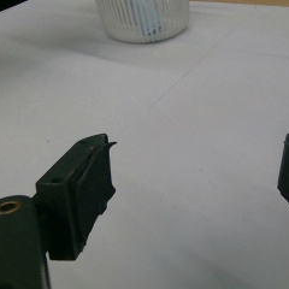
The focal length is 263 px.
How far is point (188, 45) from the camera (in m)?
0.32
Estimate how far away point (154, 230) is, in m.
0.15
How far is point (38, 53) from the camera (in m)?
0.36
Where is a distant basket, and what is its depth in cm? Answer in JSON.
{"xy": [141, 19], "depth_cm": 31.3}
